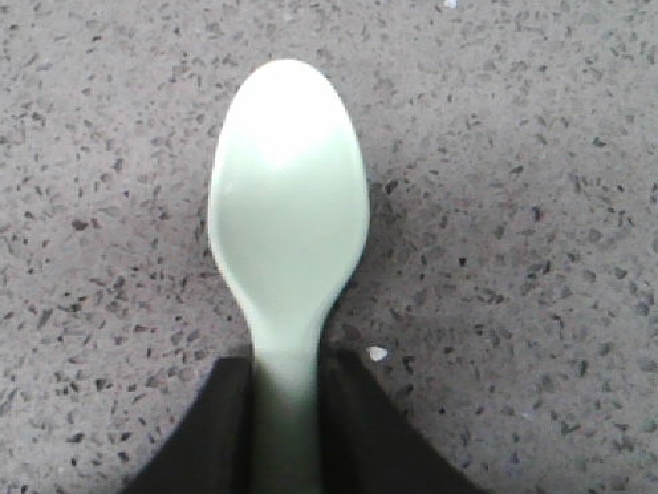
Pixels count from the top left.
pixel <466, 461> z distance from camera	5.1 in
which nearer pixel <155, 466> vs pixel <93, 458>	pixel <155, 466>
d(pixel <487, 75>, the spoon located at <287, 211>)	2.2 in
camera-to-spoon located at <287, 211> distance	5.2 in
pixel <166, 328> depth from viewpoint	5.2 in
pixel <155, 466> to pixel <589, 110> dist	4.6 in
